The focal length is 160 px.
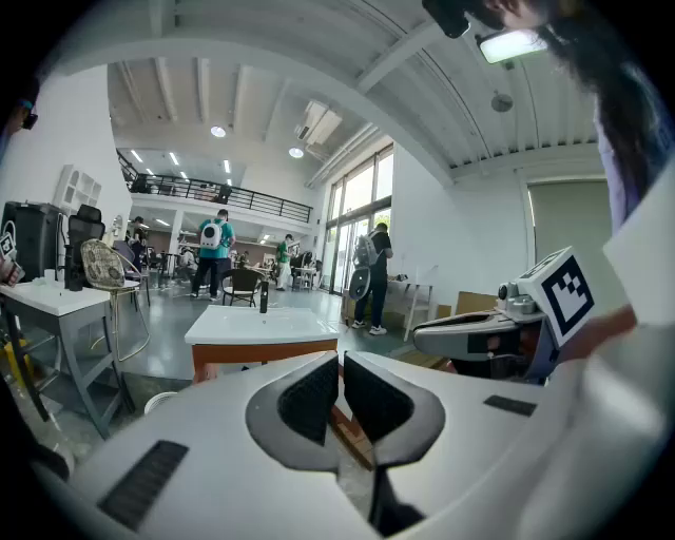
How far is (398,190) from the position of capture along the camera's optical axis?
10.027 ft

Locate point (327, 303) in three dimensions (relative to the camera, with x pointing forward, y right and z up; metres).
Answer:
(3.788, -0.312, -0.724)

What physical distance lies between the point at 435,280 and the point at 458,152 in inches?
74.42

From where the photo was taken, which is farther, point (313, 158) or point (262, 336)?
point (313, 158)

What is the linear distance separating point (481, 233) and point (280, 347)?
2.63 m

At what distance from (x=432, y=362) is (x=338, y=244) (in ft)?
14.70

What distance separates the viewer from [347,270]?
480.7cm

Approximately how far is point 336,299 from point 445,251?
9.886 ft

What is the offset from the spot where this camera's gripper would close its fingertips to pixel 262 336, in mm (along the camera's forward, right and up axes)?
(435, -303, -188)

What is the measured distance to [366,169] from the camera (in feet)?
14.66

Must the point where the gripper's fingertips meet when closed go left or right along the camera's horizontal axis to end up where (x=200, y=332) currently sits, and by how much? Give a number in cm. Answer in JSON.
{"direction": "left", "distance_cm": 50.7}

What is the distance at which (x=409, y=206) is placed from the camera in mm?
2810

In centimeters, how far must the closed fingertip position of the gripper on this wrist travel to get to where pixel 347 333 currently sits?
208.5

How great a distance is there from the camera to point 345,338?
190.5cm

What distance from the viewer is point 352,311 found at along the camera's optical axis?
8.828 feet

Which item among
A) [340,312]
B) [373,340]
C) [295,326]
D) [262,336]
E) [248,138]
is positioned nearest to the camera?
[262,336]

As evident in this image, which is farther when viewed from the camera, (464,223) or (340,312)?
(340,312)

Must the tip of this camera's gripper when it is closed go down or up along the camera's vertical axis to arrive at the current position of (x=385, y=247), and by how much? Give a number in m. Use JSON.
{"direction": "up", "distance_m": 0.392}

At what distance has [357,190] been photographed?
4.78 m

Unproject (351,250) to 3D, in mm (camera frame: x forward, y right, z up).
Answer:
(4774, 339, 685)

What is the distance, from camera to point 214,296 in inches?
99.04

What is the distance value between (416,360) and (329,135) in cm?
641.0

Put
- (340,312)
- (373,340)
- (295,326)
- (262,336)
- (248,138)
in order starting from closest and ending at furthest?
(262,336), (295,326), (373,340), (340,312), (248,138)

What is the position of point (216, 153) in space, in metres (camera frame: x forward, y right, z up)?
(4.455, -4.852, 4.708)

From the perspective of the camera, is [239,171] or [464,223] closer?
[464,223]

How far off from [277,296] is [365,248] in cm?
254.9

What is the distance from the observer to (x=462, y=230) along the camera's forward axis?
1994 millimetres
